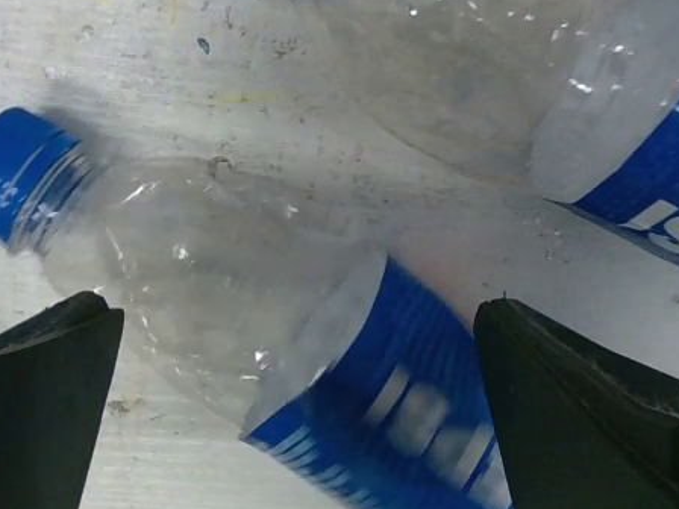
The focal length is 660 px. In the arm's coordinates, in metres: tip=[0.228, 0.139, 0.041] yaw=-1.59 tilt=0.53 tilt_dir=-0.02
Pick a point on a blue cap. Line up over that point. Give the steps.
Blue cap: at (20, 144)
Spot straight below the gripper: (295, 262)
Gap right in the image ≈ -0.062 m
Gap up in the image ≈ 0.034 m
Image right, in the arm's axes = (cos(yaw), sin(yaw)) = (cos(-1.59), sin(-1.59)) = (-0.019, -1.000)
Image up, in the arm's axes = (-sin(yaw), cos(yaw)) = (1.000, -0.019)
Move = gap right * image right + gap up * image up = -0.062 * (-0.019, -1.000) + 0.034 * (1.000, -0.019) = (0.035, 0.061) m
Target = tip + move = (0.228, 0.139) + (0.035, 0.061) = (0.263, 0.200) m
Distance to move = sqrt(0.035^2 + 0.061^2) = 0.070 m
Lined up before moving (within 0.02 m)? 0.070 >= 0.02, so no
